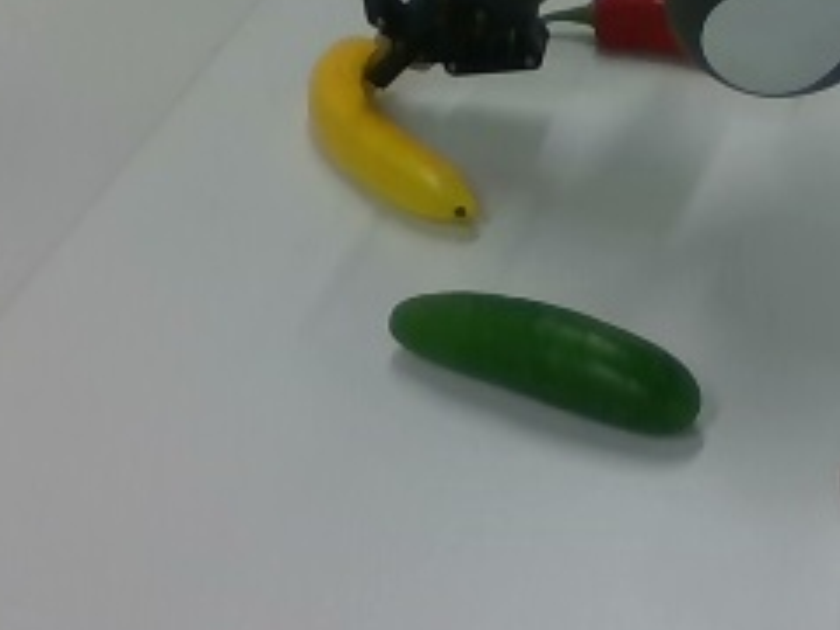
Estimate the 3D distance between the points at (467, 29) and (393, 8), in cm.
4.8
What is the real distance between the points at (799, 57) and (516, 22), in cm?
23.3
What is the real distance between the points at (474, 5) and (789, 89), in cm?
22.8
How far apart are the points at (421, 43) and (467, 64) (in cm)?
2.9
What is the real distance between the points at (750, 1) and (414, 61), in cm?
29.9
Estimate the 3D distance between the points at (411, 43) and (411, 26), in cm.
2.5
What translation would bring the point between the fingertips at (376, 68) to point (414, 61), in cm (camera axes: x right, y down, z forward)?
2.4, -0.3, -2.2
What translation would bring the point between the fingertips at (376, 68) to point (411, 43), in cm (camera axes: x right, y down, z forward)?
2.2, -1.3, -2.7
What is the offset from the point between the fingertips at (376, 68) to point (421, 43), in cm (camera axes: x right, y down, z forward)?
2.8, -1.3, -4.2
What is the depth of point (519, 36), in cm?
120.4
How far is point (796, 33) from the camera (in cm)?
98.8
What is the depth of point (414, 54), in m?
1.221
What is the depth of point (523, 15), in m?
1.182
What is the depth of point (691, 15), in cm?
100.9
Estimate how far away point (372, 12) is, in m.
1.203
